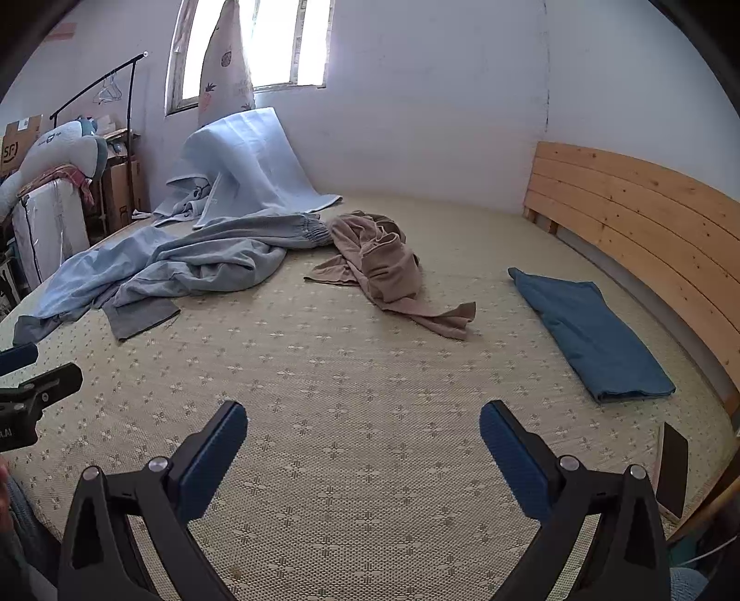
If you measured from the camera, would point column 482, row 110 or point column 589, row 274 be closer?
Point column 589, row 274.
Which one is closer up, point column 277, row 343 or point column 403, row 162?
Point column 277, row 343.
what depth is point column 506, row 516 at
17.9 cm.
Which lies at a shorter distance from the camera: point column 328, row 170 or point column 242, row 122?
Point column 242, row 122.
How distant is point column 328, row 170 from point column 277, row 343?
118.8 cm.
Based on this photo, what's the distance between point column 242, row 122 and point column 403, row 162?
78.4 cm.
